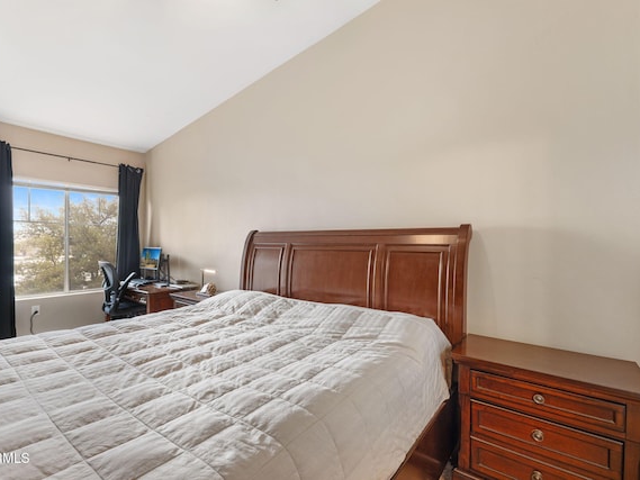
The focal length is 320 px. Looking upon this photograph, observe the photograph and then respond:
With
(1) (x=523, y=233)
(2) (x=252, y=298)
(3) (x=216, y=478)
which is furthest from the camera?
(2) (x=252, y=298)

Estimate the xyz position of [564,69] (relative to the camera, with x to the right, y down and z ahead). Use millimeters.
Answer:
(1342, -944, 1815)

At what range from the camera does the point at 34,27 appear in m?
2.25

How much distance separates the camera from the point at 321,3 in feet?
7.89

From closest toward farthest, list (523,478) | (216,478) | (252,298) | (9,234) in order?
1. (216,478)
2. (523,478)
3. (252,298)
4. (9,234)

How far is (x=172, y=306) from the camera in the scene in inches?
144

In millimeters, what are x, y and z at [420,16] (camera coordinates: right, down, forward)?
(705, -1592, 2297)

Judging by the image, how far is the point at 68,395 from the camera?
1.08 metres

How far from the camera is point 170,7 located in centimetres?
223

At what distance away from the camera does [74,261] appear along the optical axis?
159 inches

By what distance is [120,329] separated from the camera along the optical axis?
6.07 feet

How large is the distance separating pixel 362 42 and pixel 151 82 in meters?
2.06

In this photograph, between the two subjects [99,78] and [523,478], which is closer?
[523,478]

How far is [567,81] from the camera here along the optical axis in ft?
5.92

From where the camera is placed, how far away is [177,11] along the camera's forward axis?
227cm

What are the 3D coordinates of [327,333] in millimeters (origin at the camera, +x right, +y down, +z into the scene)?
(41, 548, 1874)

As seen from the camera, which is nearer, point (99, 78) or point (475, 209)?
point (475, 209)

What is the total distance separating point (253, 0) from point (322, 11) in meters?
0.54

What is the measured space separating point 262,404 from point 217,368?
0.39m

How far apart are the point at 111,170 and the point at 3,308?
207 centimetres

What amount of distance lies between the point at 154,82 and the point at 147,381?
296 centimetres

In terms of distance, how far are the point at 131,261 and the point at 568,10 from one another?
200 inches

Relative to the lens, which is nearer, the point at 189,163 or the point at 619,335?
the point at 619,335
